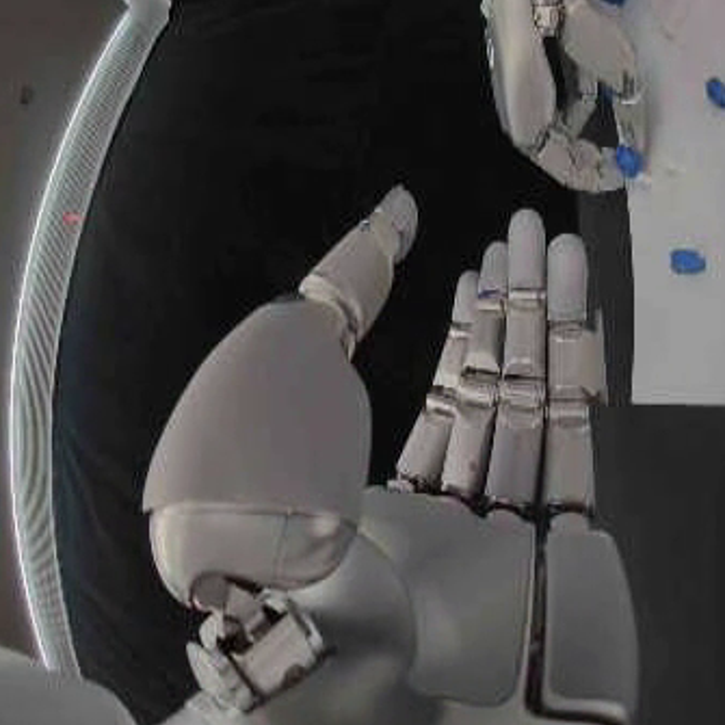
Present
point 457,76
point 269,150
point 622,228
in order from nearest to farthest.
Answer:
point 622,228, point 457,76, point 269,150

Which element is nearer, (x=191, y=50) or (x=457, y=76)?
(x=457, y=76)

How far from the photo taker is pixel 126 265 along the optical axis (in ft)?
2.734

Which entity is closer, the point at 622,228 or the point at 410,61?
the point at 622,228

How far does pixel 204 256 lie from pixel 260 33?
2.604ft

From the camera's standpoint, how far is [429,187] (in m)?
0.541

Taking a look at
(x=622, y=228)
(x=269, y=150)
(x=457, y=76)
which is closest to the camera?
(x=622, y=228)

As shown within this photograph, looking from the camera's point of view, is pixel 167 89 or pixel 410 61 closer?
pixel 410 61

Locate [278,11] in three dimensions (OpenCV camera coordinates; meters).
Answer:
(-0.370, -1.126, 0.831)

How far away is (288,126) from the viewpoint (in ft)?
2.446

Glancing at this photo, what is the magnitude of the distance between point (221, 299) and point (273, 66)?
694mm

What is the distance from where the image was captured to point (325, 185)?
68.9 cm

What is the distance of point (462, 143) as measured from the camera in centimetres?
52.9

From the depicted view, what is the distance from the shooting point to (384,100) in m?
0.598

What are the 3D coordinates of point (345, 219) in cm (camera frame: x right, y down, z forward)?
(-4.2, -26.5, 65.5)

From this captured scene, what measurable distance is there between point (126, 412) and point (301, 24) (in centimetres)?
124.9

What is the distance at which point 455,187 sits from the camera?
0.531 metres

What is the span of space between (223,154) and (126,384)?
2.200 feet

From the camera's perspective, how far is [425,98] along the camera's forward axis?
56.6 cm

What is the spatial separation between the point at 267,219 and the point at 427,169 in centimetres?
42.7

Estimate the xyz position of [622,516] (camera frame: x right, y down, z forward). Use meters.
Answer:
(0.251, 0.131, 0.210)

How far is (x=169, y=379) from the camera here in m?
0.750

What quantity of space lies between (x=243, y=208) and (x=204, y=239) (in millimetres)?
143
